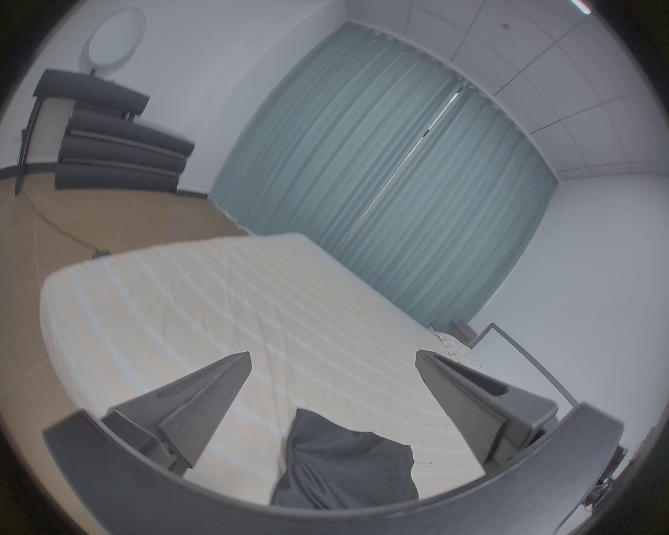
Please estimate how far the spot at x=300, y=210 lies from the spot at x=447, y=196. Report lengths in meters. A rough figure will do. 1.44 meters.
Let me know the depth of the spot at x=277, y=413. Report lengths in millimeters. 255 millimeters.
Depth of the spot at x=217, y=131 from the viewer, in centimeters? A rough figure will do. 133 centimeters.
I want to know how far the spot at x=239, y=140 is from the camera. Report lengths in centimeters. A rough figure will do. 160 centimeters.
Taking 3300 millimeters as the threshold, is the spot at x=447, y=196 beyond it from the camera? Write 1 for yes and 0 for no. 0
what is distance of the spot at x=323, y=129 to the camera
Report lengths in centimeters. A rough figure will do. 149 centimeters.
